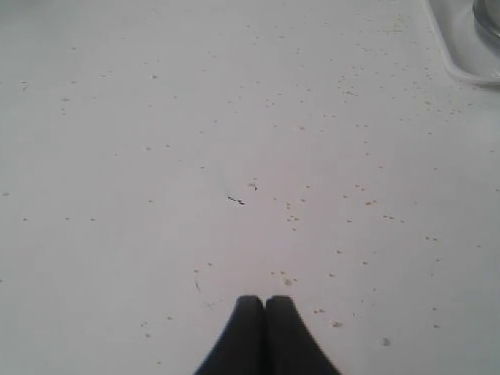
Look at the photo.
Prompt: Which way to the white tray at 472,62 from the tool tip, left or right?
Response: Right, I think.

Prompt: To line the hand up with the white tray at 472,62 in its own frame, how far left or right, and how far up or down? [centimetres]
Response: Go 17.7 centimetres right and 3.5 centimetres up.

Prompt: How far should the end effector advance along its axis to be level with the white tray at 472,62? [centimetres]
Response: 32.4 centimetres from the fingertips.

